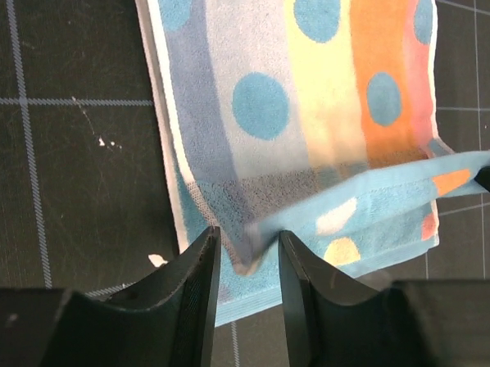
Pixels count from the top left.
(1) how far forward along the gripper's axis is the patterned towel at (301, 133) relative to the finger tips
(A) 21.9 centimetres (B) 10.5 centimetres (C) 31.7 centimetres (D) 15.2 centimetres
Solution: B
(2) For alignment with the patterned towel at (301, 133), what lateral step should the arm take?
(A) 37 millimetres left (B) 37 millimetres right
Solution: B
